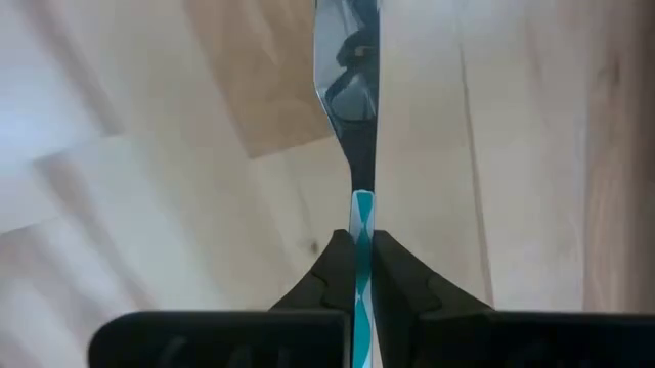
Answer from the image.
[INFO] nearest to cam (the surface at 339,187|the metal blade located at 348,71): The metal blade located at 348,71
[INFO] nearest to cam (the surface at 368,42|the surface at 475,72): The surface at 368,42
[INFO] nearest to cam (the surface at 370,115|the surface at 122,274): The surface at 370,115
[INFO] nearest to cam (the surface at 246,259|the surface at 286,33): The surface at 286,33
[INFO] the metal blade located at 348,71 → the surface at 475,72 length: 0.055m
